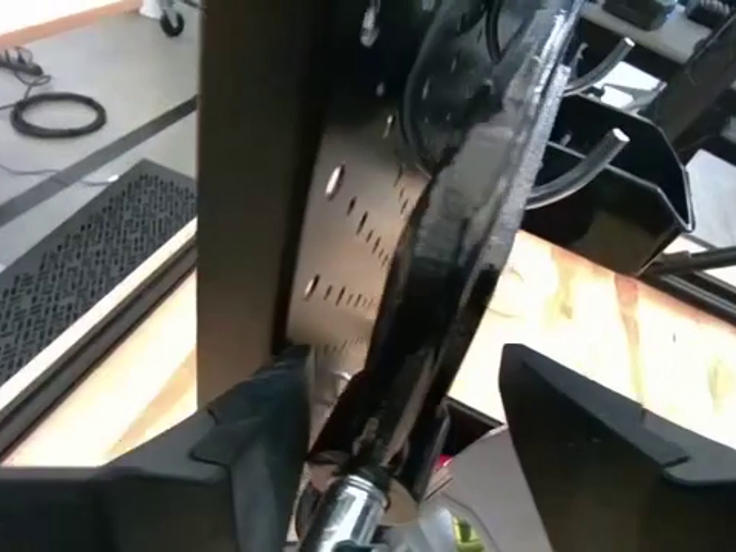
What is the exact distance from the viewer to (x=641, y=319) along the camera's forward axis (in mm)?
641

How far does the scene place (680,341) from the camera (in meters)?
0.635

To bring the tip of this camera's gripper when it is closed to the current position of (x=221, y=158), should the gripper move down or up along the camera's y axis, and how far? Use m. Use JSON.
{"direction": "up", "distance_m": 0.039}

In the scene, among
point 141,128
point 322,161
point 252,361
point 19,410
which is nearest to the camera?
point 322,161

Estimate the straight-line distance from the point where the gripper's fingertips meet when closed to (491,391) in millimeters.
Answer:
409

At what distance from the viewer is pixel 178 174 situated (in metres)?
0.878

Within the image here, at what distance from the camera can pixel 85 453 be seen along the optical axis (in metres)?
0.355

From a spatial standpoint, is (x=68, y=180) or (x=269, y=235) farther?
(x=68, y=180)

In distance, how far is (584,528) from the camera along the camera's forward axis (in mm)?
74

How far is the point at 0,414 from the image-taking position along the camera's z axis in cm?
34.2

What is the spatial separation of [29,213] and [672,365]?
1.687 m

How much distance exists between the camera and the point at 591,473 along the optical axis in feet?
0.237

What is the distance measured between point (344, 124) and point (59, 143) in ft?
6.669

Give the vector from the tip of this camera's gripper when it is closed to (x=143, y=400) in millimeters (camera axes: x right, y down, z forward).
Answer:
(-189, 79, 283)

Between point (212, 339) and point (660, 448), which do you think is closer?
point (660, 448)

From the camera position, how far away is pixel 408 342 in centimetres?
9.5

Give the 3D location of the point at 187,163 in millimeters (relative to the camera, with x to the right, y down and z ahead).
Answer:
(-679, -425, 1873)

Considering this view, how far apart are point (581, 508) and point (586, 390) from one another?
0.018 meters

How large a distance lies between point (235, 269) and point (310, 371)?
0.024m

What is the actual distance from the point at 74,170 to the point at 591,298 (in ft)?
5.541

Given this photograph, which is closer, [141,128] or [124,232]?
[124,232]

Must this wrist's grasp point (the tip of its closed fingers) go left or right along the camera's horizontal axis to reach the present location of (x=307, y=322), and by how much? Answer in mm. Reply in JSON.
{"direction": "left", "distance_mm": 23}

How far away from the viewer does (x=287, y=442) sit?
0.078 meters

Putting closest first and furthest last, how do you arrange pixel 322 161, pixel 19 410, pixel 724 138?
pixel 322 161 < pixel 19 410 < pixel 724 138

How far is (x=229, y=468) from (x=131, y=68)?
255.8 cm

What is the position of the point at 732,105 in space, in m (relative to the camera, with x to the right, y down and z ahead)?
(0.719, -0.338, 0.970)

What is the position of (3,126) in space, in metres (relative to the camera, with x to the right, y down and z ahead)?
(-1.268, -0.521, 1.720)
